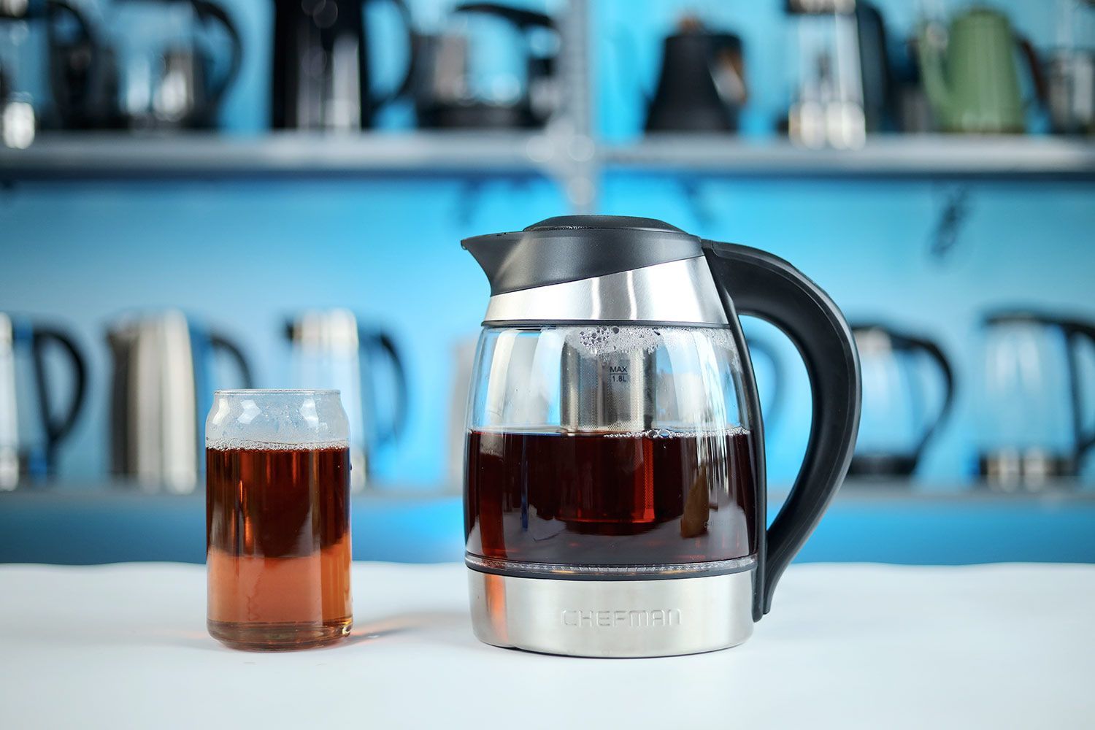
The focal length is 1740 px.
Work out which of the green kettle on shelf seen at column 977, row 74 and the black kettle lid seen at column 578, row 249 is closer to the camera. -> The black kettle lid.
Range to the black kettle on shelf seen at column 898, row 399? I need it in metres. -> Roughly 2.159 metres.
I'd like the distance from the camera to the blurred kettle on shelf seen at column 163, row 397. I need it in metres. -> Roughly 2.133 metres.
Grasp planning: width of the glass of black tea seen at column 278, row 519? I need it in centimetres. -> Roughly 8.6 centimetres.
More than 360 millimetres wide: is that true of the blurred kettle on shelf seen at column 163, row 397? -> No.
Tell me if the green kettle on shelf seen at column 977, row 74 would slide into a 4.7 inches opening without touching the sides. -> No.
